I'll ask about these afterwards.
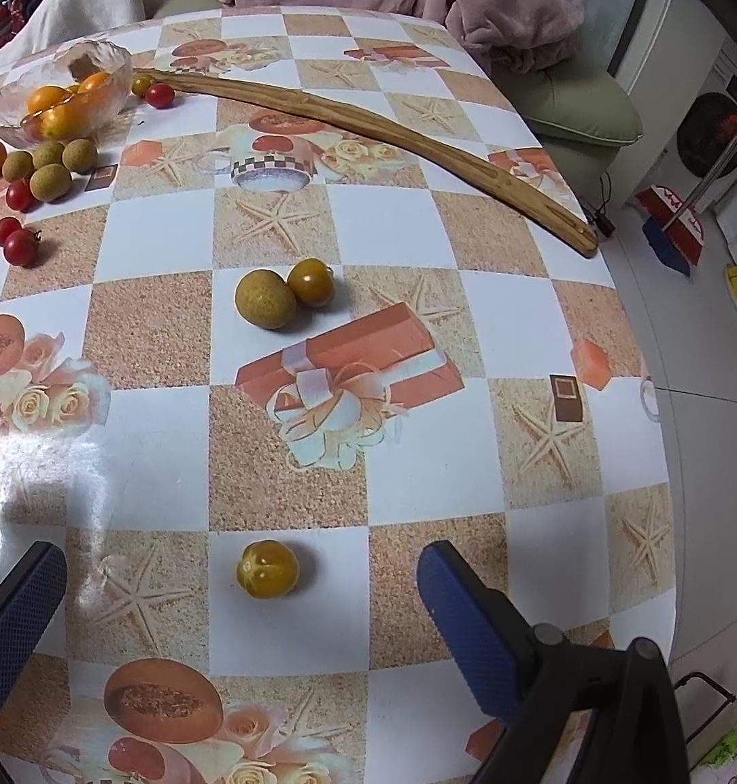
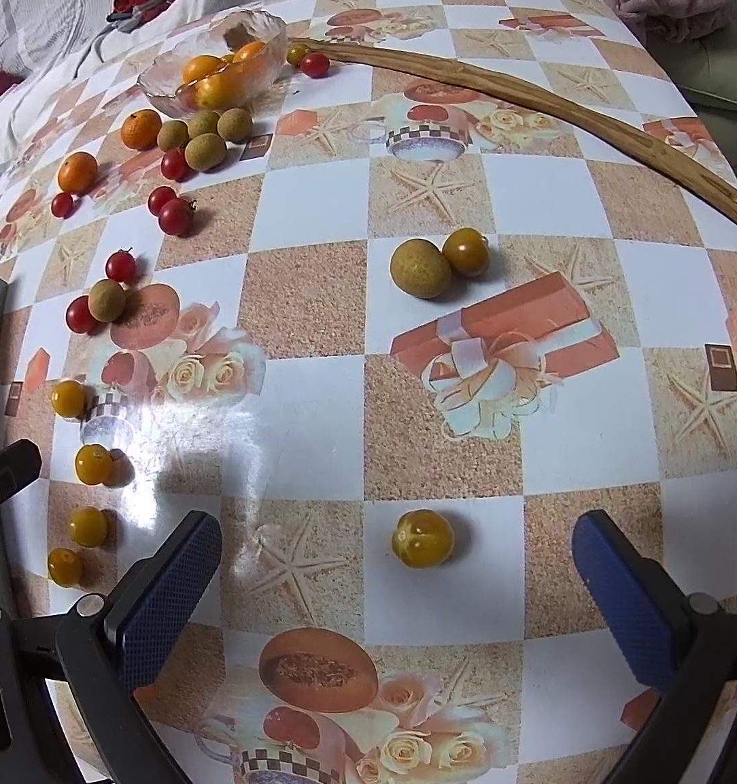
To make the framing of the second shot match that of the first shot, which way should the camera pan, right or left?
right

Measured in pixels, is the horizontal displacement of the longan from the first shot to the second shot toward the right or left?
right

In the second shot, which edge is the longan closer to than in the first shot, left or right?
right

